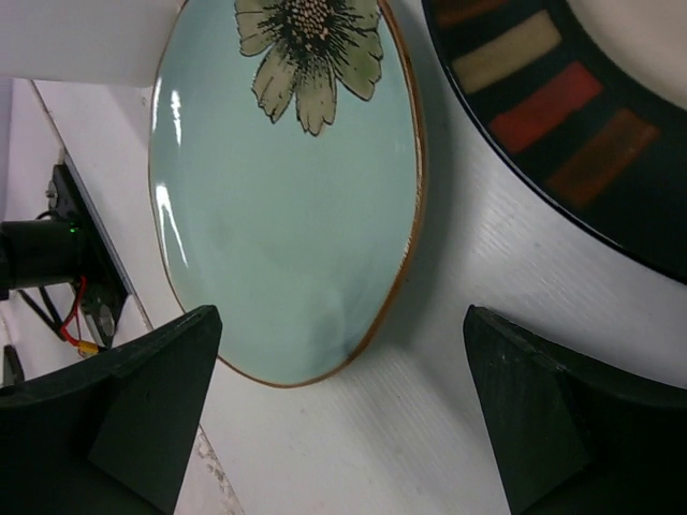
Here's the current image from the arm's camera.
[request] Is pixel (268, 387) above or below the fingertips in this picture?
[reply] Pixel (268, 387) appears below the fingertips in the picture.
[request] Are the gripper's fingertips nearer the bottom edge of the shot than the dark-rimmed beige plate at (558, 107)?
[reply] Yep.
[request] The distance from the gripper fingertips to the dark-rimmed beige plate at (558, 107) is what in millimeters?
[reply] It's 91 millimeters.
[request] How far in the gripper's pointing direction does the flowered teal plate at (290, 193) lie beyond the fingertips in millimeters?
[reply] 77 millimeters.
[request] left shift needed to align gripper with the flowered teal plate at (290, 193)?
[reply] yep
